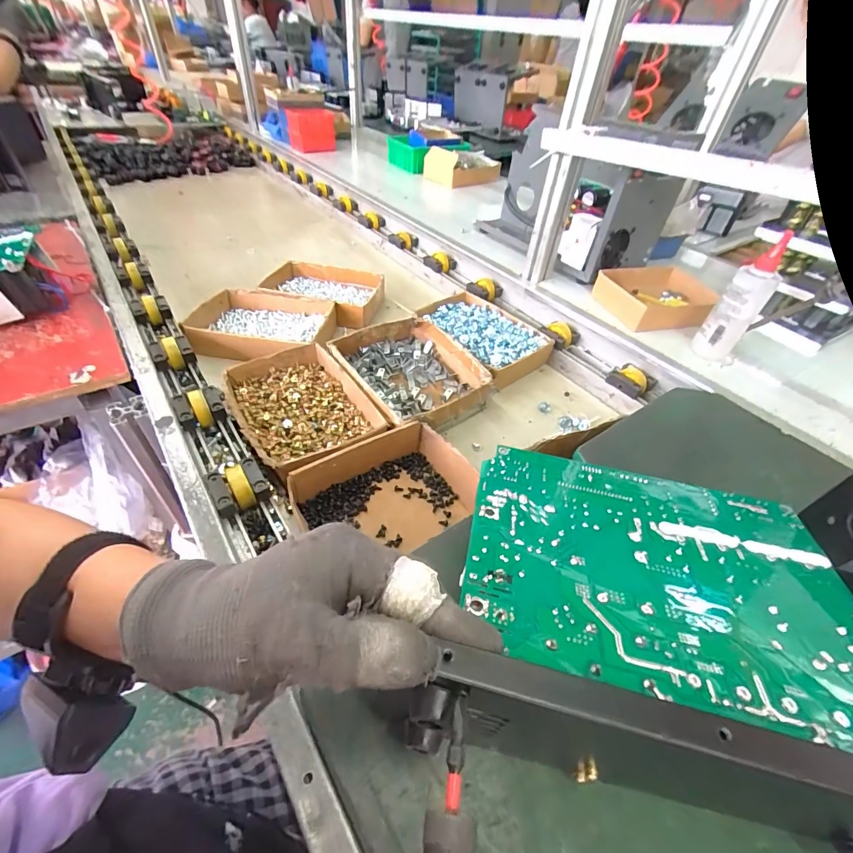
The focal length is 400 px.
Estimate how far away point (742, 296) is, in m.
0.547
